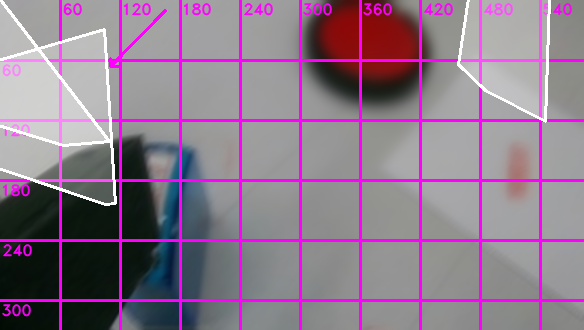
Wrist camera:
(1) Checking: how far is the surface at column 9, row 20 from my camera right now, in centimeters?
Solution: Approximately 25.4 centimetres.
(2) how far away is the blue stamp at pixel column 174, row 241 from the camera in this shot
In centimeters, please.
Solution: It's 14.1 centimetres away.
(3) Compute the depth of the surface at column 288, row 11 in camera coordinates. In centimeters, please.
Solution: 27.5 centimetres from the camera.
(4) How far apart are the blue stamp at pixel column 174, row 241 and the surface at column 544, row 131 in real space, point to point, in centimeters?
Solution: Estimated: 20.6 centimetres.
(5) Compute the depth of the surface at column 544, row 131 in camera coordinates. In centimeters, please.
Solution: The depth is 24.2 centimetres.
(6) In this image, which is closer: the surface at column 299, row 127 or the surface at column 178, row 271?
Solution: It looks like the surface at column 178, row 271 is nearer.
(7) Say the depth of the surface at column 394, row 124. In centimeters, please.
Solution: 23.7 centimetres, roughly.
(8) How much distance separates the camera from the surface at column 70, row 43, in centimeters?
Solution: Maybe 24.9 centimetres.
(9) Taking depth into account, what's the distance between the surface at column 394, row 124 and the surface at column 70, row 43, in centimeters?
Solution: The distance is about 16.8 centimetres.
